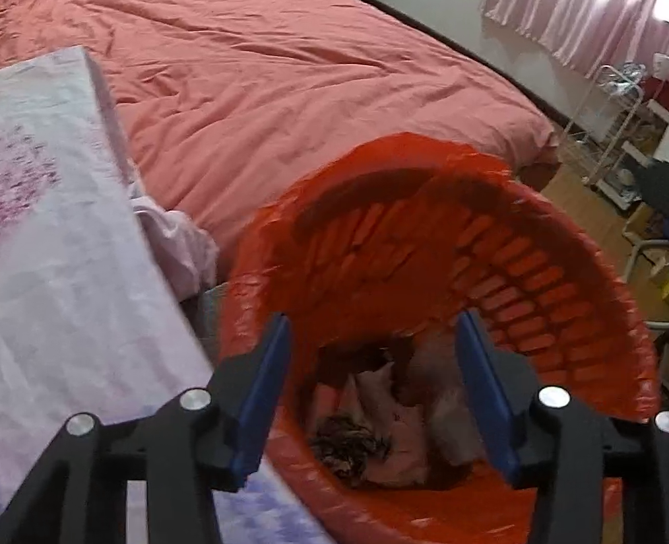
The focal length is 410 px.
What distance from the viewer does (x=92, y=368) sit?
150 mm

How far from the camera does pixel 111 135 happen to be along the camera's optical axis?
393mm

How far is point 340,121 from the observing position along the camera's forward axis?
2.416ft

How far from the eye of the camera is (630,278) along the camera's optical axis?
4.336ft

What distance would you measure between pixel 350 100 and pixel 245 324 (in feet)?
2.35

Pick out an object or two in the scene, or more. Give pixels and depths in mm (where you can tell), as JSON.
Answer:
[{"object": "floral-covered table", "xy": [16, 256]}, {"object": "red basket", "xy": [543, 269], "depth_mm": 306}]

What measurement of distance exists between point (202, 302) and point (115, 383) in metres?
0.36

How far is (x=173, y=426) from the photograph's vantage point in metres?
0.07

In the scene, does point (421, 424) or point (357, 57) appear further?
point (357, 57)

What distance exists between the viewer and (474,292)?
1.199 ft

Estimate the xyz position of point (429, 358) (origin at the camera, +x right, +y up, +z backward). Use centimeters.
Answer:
(9.9, -9.3, -41.6)

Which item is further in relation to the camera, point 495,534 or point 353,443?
point 353,443

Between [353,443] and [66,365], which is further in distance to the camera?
[353,443]

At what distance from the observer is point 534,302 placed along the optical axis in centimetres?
32.4

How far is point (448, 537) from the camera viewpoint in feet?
0.49

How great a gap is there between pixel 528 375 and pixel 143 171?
0.60 m

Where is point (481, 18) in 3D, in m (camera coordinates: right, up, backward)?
(0.920, 1.615, -2.107)

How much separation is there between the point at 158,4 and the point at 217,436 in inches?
57.29
